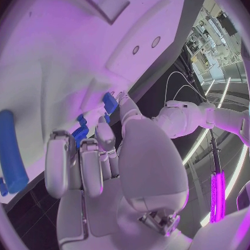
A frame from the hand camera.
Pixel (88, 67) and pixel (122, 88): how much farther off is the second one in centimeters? 10.5
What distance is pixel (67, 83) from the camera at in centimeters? 6.5
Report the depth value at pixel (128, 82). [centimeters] 18.4
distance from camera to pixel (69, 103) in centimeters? 8.7
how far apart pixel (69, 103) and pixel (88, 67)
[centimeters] 4.5
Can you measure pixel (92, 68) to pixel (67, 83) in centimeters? 3.1
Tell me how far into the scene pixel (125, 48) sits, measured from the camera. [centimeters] 8.0
